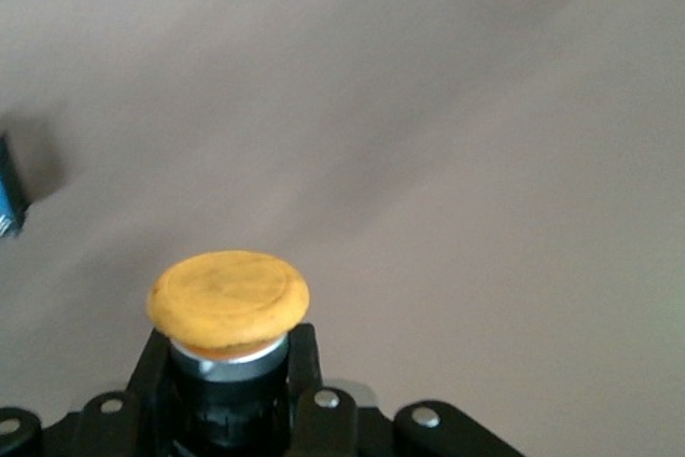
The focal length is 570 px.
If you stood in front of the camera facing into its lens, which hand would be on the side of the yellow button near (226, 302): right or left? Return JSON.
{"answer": "right"}
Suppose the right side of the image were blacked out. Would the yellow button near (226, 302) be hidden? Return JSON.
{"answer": "no"}
